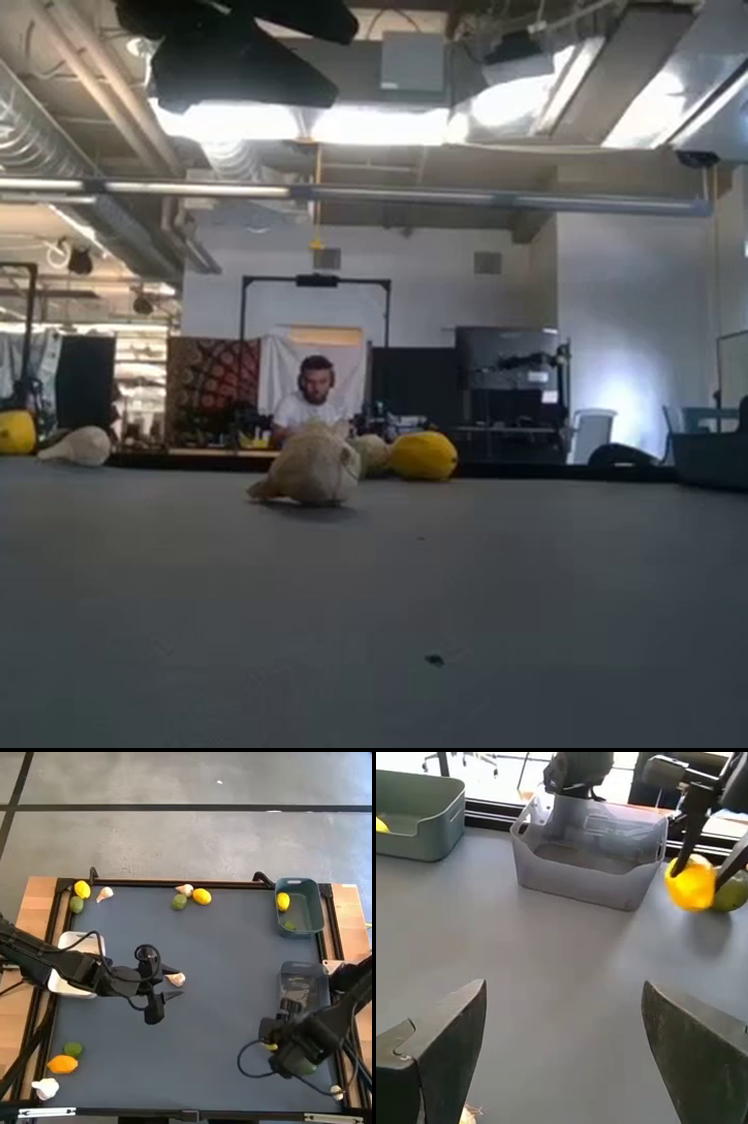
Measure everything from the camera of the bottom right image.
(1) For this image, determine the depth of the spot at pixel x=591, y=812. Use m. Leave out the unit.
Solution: 0.500
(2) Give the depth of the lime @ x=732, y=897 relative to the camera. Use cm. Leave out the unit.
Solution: 45.1
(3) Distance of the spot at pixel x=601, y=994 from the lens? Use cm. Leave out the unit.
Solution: 36.2
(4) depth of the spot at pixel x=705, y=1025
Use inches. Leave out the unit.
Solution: 3.1
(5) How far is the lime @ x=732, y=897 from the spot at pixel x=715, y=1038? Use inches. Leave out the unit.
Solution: 16.8
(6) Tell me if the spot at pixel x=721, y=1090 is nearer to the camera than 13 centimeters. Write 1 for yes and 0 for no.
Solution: 1
